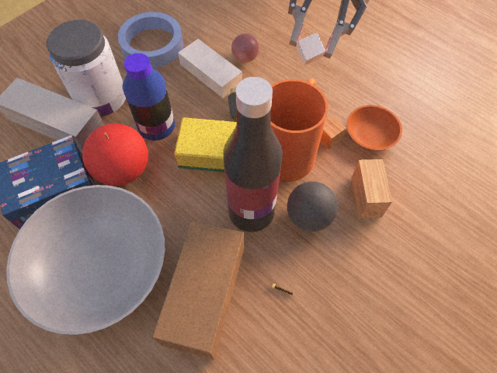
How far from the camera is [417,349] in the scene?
475mm

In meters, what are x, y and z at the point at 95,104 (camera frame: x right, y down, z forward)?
(-0.212, -0.113, 0.593)

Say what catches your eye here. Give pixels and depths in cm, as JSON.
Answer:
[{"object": "sponge", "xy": [203, 144], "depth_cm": 55.9}, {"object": "block", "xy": [310, 49], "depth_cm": 56.6}]

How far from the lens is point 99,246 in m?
0.526

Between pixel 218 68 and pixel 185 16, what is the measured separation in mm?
156

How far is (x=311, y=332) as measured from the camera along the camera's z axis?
0.483 metres

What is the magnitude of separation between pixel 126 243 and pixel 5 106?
0.260 m

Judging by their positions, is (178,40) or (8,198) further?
(178,40)

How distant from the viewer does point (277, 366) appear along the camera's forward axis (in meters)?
0.466

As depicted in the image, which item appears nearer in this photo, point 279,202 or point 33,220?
point 33,220

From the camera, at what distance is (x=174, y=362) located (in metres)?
0.468

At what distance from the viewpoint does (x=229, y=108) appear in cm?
61.6

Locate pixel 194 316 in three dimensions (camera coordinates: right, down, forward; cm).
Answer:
(-5.5, 13.2, 43.6)

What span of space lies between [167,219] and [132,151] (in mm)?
97

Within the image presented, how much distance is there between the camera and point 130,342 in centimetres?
47.8

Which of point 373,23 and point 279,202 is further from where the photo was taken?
point 373,23

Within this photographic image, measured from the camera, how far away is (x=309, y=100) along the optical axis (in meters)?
0.530

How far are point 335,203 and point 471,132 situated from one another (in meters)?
0.261
